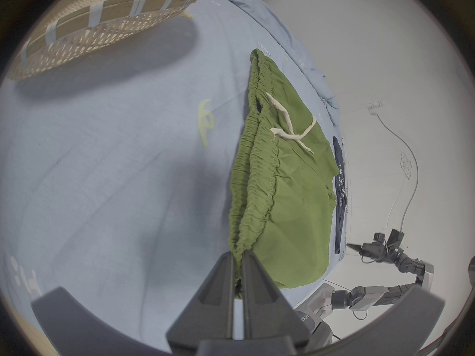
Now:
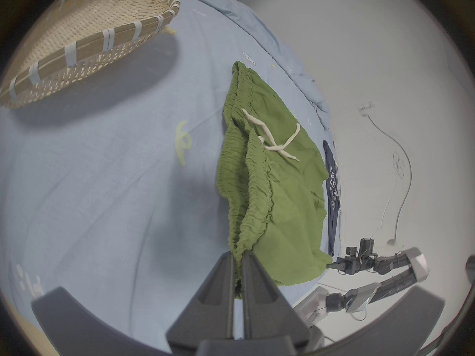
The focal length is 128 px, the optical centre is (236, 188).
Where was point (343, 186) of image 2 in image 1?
[350, 184]
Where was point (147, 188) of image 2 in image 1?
[166, 167]
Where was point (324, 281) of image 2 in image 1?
[330, 278]
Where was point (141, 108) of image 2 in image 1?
[161, 83]
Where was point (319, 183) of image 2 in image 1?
[330, 178]
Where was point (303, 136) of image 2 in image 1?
[318, 129]
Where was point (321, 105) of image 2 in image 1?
[331, 101]
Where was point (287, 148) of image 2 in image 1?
[304, 139]
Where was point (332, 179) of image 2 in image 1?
[341, 176]
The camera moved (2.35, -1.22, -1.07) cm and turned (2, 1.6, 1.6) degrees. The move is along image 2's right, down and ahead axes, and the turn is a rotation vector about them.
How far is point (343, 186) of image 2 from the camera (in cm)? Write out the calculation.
Match in image 1: (350, 184)
Lens distortion: too large to triangulate
Depth by eye: about 88.3 cm
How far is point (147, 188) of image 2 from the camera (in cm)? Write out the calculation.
Match in image 1: (166, 167)
Lens distortion: too large to triangulate
Depth by eye: about 10.9 cm
